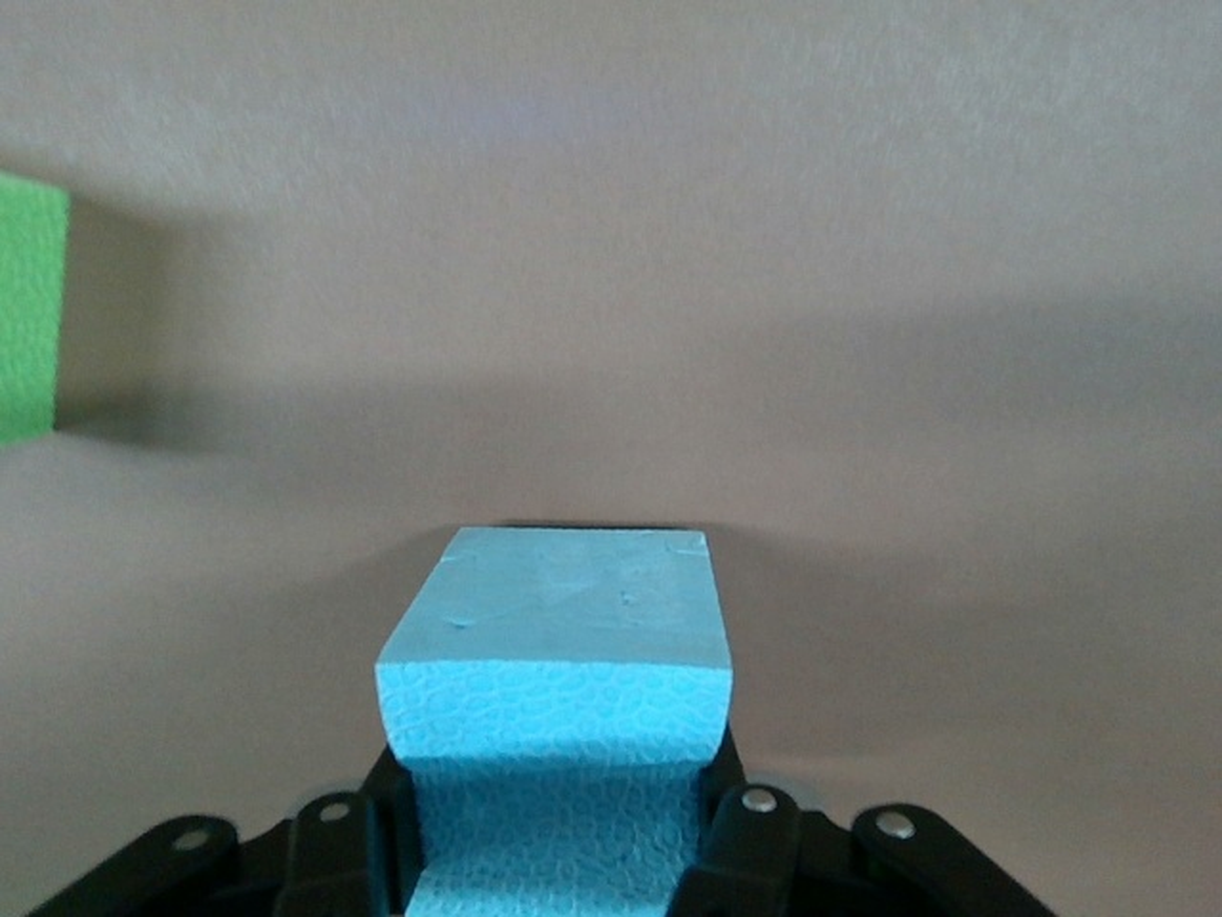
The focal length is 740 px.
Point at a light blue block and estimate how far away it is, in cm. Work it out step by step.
Pixel: (554, 669)
Endpoints: (384, 723), (724, 723)
Size in the image = 724 − 384 = 340 px
Actual size ≈ 5.7 cm
Distance = focal length × actual size / size in the image = 740 × 5.7 / 340 = 12.4 cm
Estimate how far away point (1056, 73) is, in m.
0.160
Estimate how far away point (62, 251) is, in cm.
17.3
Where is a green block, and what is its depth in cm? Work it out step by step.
Pixel: (31, 209)
Endpoints: (34, 182), (34, 436)
Size in the image = 436 − 182 = 254 px
Actual size ≈ 6.1 cm
Distance = focal length × actual size / size in the image = 740 × 6.1 / 254 = 17.8 cm
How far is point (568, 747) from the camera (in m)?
0.126
